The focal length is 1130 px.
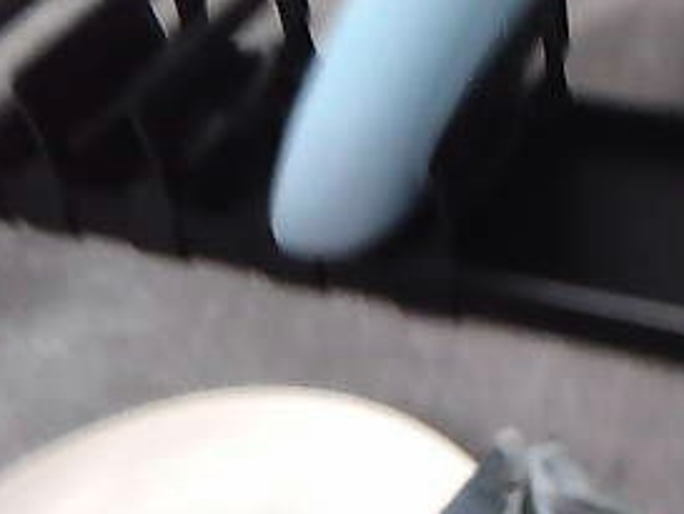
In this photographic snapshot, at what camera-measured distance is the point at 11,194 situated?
1.600 ft

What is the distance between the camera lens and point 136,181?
468 millimetres

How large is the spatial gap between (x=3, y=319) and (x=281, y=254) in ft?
0.367

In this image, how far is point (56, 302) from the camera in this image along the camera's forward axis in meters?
0.456

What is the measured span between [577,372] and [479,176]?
0.260 ft

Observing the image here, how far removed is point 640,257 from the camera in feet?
1.286

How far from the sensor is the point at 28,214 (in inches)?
19.25

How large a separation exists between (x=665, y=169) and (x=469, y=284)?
0.323 ft

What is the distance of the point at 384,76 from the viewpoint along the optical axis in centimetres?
28.5

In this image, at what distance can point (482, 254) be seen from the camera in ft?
1.294

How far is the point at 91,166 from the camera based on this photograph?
481 millimetres

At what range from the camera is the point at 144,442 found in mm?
367

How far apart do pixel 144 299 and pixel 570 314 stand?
6.58 inches

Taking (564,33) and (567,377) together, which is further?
(564,33)

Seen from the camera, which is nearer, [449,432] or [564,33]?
[449,432]

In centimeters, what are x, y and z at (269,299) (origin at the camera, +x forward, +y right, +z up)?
(42.9, -2.6, -1.6)

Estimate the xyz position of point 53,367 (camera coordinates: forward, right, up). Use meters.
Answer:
(0.431, -0.102, -0.040)

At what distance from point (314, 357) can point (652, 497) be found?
13.2cm

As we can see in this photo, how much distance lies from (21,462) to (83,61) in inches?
6.40

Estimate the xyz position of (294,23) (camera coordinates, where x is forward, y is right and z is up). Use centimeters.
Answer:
(48.0, -1.9, 9.7)
